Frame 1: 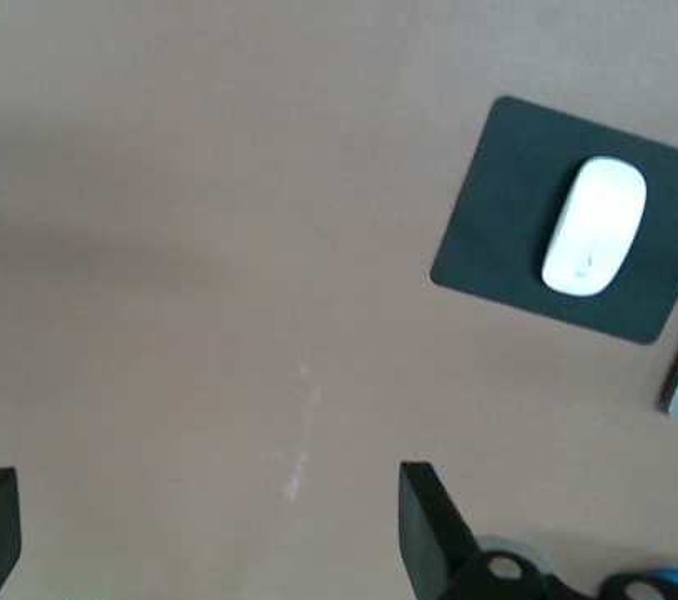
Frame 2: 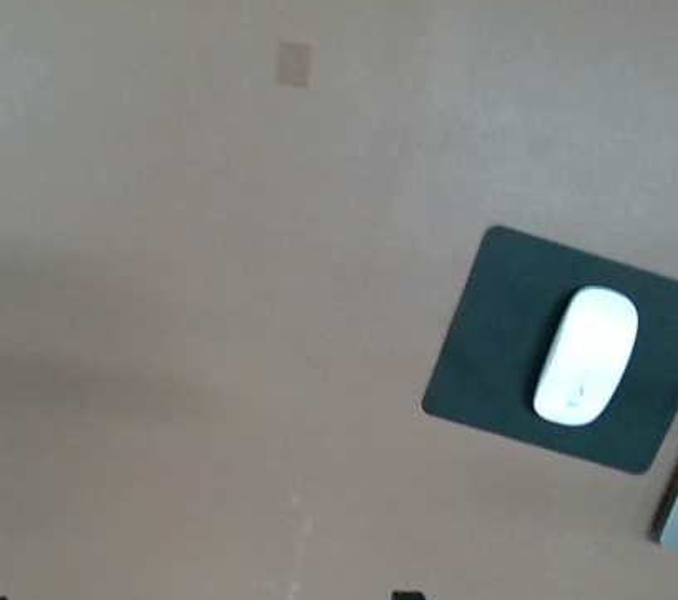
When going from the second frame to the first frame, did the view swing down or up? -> down
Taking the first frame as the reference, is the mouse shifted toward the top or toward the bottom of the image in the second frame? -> toward the bottom
